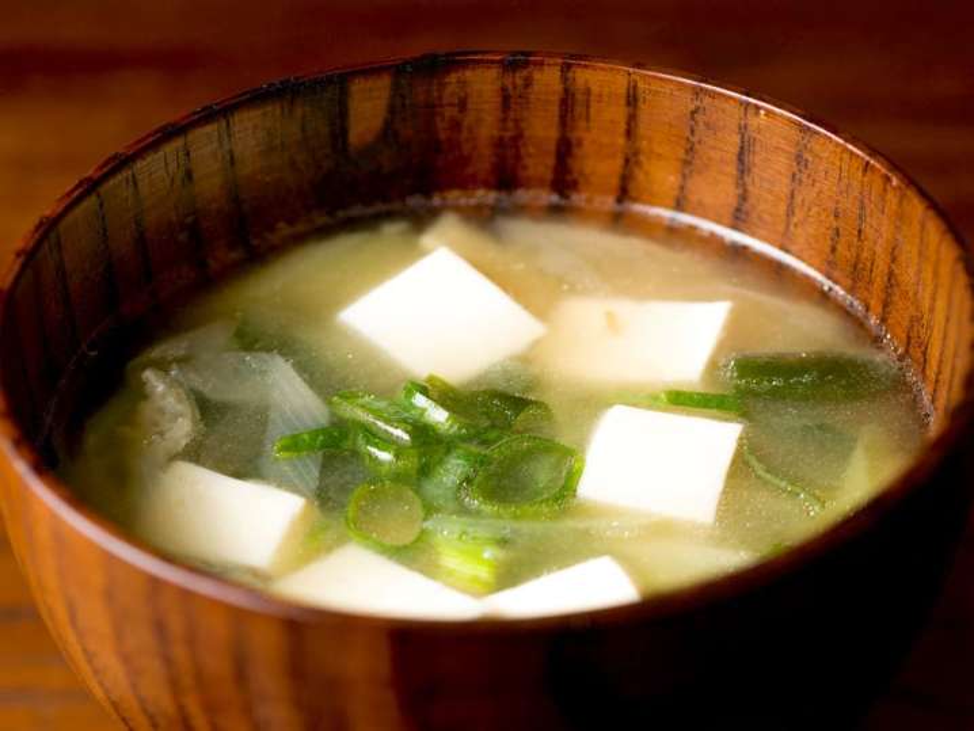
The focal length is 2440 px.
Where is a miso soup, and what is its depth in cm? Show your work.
Position in the image: (497, 422)
Endpoints: (69, 456), (917, 402)
Size in pixels = √((917 − 69)² + (456 − 402)²) = 850 px
Actual size ≈ 10.0 cm
Depth = focal length × actual size ÷ size in pixels = 2440 × 10.0 ÷ 850 = 28.7 cm
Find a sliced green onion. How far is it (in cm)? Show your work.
Position in the image: (810, 376)
Endpoints: (722, 373), (900, 377)
Size in pixels = √((900 − 722)² + (377 − 373)²) = 178 px
Actual size ≈ 2.1 cm
Depth = focal length × actual size ÷ size in pixels = 2440 × 2.1 ÷ 178 = 28.8 cm
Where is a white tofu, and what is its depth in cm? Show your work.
Position in the image: (375, 587)
Endpoints: (280, 579), (480, 606)
Size in pixels = √((480 − 280)² + (606 − 579)²) = 202 px
Actual size ≈ 2.2 cm
Depth = focal length × actual size ÷ size in pixels = 2440 × 2.2 ÷ 202 = 26.6 cm
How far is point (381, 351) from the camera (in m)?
0.302
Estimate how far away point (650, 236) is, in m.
0.321
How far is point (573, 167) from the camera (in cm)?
32.5
